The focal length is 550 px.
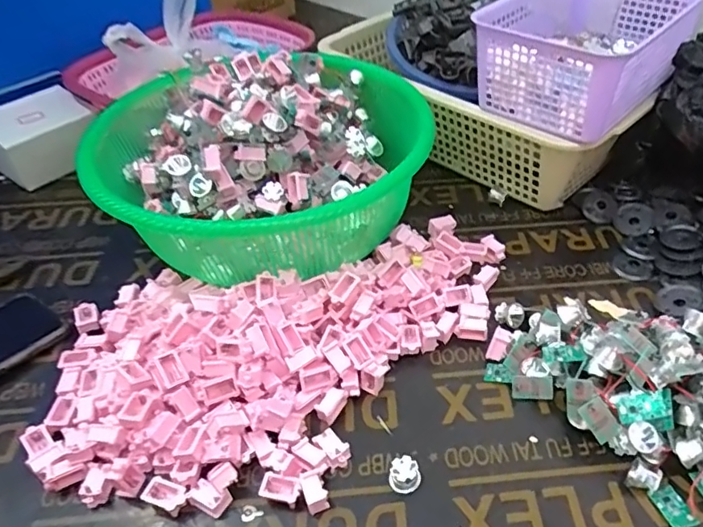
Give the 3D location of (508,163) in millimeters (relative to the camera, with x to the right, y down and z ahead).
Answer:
(174, -110, 604)

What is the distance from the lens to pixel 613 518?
36.0 cm

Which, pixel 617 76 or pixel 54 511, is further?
pixel 617 76

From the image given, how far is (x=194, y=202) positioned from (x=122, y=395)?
0.200m

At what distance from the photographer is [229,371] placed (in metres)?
0.433

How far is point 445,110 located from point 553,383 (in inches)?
12.65

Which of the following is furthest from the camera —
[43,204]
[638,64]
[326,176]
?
[43,204]

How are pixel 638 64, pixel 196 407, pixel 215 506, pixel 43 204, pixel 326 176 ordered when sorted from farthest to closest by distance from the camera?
pixel 43 204, pixel 326 176, pixel 638 64, pixel 196 407, pixel 215 506

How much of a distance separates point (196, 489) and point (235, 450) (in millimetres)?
37

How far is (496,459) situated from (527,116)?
0.329m

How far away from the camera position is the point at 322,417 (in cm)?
43.8

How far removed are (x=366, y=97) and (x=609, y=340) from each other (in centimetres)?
39.2

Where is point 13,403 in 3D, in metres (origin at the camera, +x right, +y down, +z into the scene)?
(-0.279, 0.118, 0.485)

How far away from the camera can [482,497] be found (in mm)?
382

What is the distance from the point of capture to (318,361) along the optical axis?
1.476ft

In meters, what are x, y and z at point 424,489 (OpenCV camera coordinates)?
(0.054, 0.166, 0.391)

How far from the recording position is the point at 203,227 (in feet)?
1.451

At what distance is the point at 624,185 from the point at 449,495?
1.410 feet

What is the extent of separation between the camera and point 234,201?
1.772ft

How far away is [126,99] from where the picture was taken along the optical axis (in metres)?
0.621

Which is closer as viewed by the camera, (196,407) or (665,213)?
(196,407)

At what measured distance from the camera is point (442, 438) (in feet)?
1.380

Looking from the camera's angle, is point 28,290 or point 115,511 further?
point 28,290
